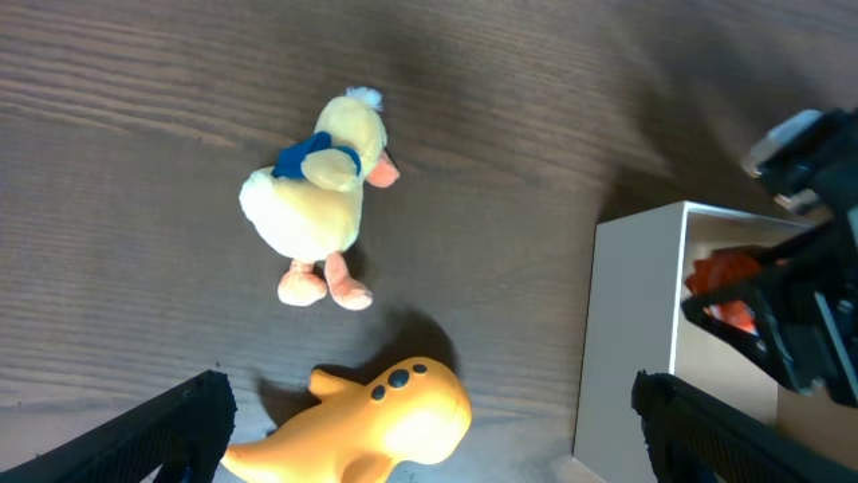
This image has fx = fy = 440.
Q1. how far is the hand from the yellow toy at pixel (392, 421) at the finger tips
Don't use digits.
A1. eighteen centimetres

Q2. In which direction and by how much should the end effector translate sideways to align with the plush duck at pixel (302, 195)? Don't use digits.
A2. eight centimetres to the left

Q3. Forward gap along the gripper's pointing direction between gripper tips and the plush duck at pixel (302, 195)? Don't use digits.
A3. eighteen centimetres

